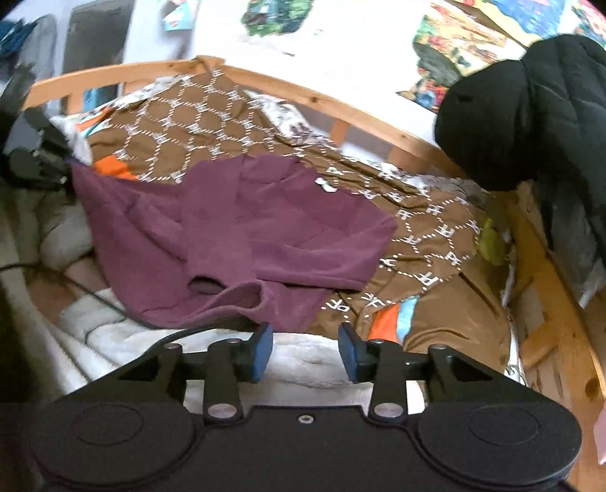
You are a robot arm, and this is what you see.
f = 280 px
Input: how about the spot at pixel [471, 218], is it farther than 300 mm from the camera
Reply YES or NO.
Output: YES
Input: The spot at pixel [386, 461] from the spot at pixel [502, 181], distance? Roughly is fine.
Output: 604 mm
Input: How much distance lies between the spot at pixel [435, 362] and the spot at pixel [208, 50], point to point? Roughly is fine.
Output: 1200 mm
Input: how far apart the spot at pixel [349, 258] and the spot at pixel [81, 158]
Roughly is fine.
Output: 475 mm
Input: What distance is the spot at pixel [386, 461] from the camera at? Roughly is fine.
Output: 41 mm
Input: Tell me if the spot at pixel [208, 50] is farther away than the spot at pixel [502, 181]. Reply YES or NO.
Output: YES
Input: Are the camera and the spot at pixel [435, 362] less than 200 mm apart? Reply YES or NO.
Output: YES
